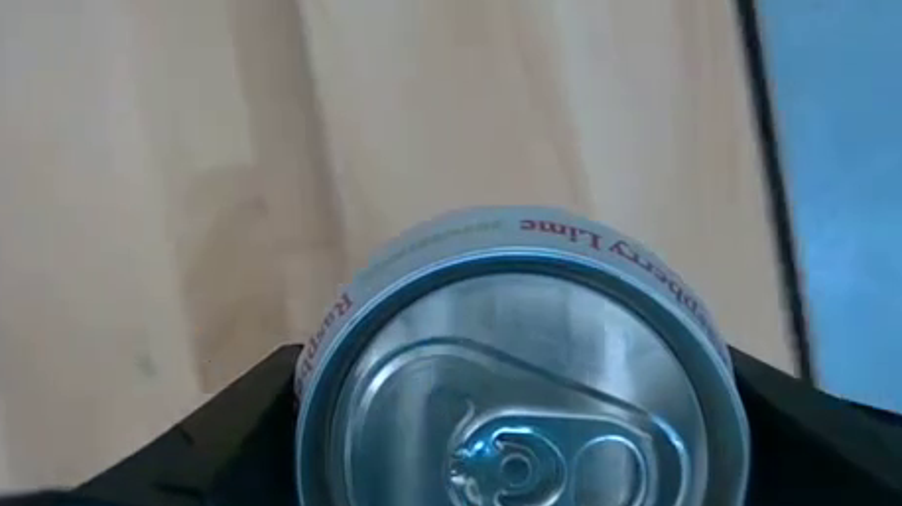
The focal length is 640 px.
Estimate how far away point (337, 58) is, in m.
0.274
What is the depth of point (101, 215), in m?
0.301
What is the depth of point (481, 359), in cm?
7.9
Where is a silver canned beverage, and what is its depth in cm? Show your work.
Location: (520, 434)
Endpoints: (300, 418), (743, 418)
Apparent span = 743 − 300 = 443 px
Physical span ≈ 5.6 cm
Depth = focal length × physical span / apparent span = 640 × 5.6 / 443 = 8.1 cm
